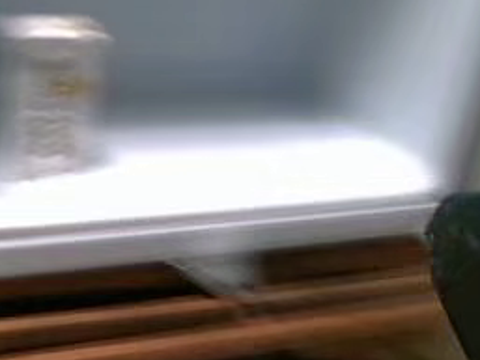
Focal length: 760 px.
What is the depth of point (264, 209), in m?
0.481
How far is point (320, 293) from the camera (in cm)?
47.4
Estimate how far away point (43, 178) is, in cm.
47.9
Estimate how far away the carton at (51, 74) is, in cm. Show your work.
Actual size: about 9.9 cm
Opposite edges: (48, 174), (54, 15)
Apparent size = sqrt((54 - 48)^2 + (174 - 15)^2) = 159 px
Distance from the camera = focal length * actual size / apparent size = 760 * 9.9 / 159 = 47.3 cm
